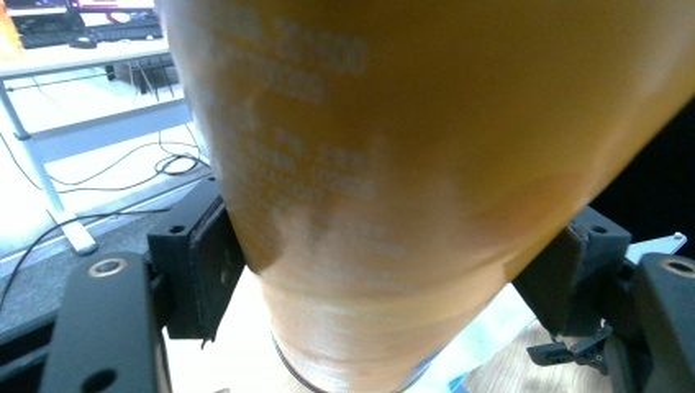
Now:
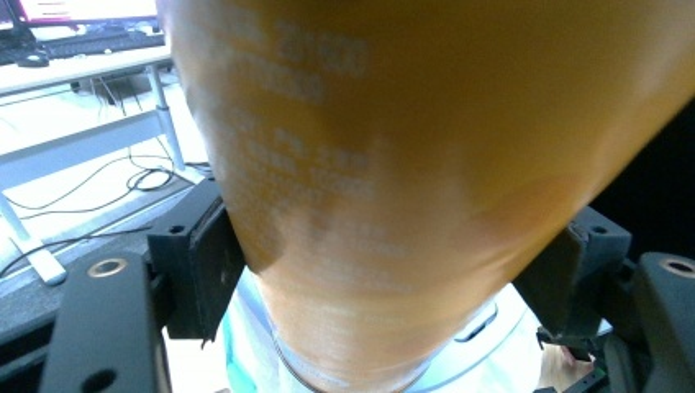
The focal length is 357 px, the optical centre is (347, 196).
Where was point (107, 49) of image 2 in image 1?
[149, 36]
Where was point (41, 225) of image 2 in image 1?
[75, 199]
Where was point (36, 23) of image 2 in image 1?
[87, 9]
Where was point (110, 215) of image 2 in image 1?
[138, 195]
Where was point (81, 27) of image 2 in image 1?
[125, 15]
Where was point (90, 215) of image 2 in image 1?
[120, 194]
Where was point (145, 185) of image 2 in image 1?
[171, 170]
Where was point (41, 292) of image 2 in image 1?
[73, 260]
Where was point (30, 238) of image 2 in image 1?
[64, 210]
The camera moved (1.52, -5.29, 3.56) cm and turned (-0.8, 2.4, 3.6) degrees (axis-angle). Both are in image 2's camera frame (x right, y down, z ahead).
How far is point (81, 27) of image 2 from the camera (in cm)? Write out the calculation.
Match in image 1: (125, 15)
Lens distortion: small
With the camera's turn undone = (125, 15) rotated by (0.8, -2.4, -3.6) degrees = (90, 19)
Shift in x = 90 − 81 = 9 px, too small to triangulate
Estimated depth ≈ 141.0 cm
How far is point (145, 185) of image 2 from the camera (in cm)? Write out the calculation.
Match in image 1: (171, 170)
Lens distortion: small
With the camera's turn undone = (171, 170) rotated by (0.8, -2.4, -3.6) degrees = (150, 176)
Shift in y = 176 − 185 = -9 px, too small to triangulate
Estimated depth ≈ 188.4 cm
